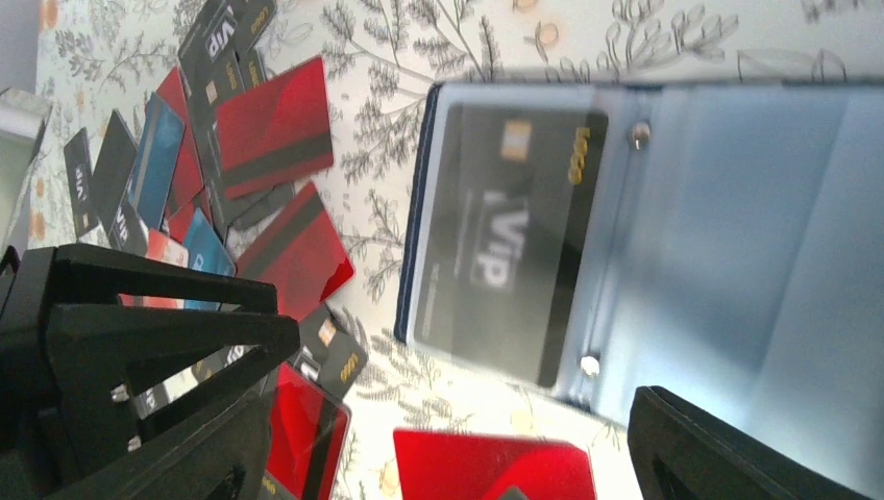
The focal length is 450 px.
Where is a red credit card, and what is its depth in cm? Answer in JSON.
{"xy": [274, 129], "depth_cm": 22.8}
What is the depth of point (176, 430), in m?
0.07
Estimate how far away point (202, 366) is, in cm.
28.0
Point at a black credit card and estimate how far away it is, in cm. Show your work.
Location: (514, 195)
Endpoints: (476, 362), (527, 108)
Apparent size = sqrt((527 - 476)^2 + (362 - 108)^2) = 259 px
Actual size ≈ 8.4 cm
Depth = focal length * actual size / apparent size = 450 * 8.4 / 259 = 14.6 cm
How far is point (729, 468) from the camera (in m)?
0.06
